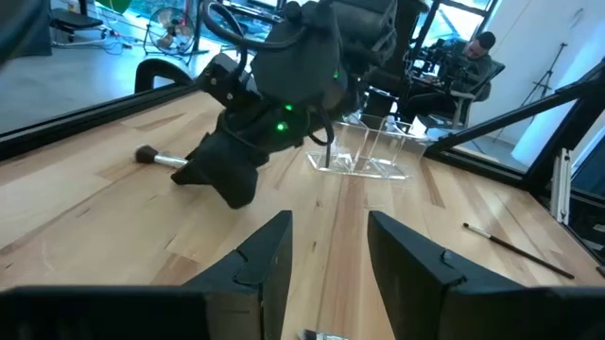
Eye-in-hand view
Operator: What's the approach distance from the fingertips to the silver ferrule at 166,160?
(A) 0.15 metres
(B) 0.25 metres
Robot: B
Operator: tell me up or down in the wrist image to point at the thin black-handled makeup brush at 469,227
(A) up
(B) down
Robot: B
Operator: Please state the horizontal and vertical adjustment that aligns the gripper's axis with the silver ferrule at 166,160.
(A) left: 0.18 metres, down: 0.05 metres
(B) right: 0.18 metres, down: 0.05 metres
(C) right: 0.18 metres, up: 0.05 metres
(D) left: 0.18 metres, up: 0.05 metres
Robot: A
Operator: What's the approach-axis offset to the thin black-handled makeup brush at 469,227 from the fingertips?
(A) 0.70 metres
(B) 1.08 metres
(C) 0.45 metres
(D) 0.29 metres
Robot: D
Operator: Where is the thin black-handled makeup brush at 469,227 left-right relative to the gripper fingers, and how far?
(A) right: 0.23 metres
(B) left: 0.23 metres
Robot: A
